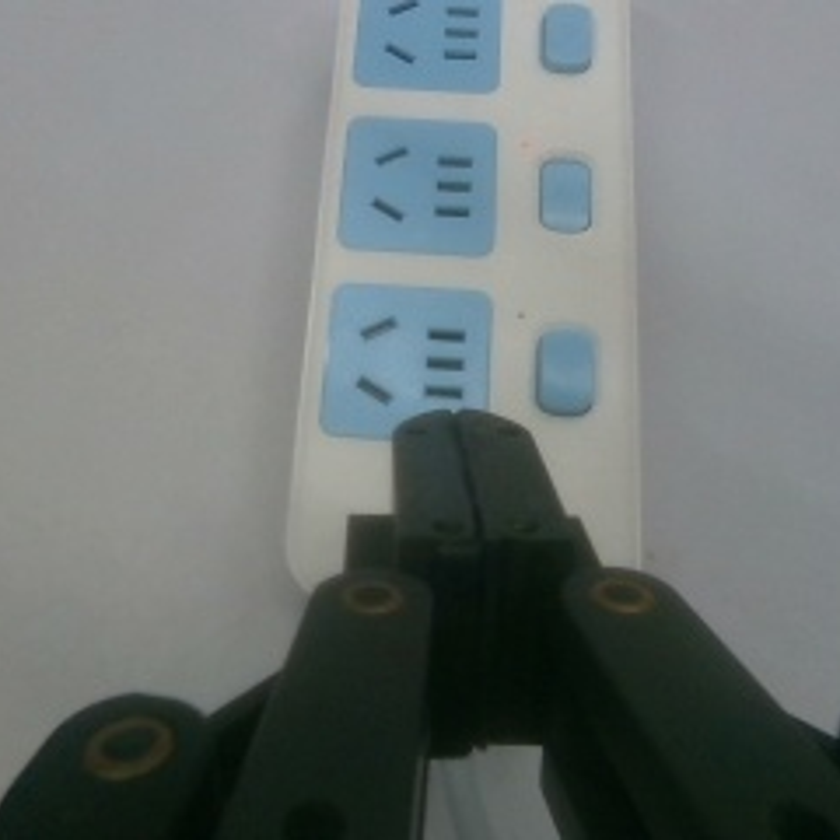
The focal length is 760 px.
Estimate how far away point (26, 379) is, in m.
0.19
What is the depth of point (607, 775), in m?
0.06
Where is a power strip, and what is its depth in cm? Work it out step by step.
Pixel: (474, 285)
Opposite edges: (313, 294), (635, 294)
Span in the image = 635 - 313 = 322 px
True span ≈ 6.9 cm
Distance = focal length · true span / span in the image = 760 · 6.9 / 322 = 16.3 cm
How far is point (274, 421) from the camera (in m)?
0.19
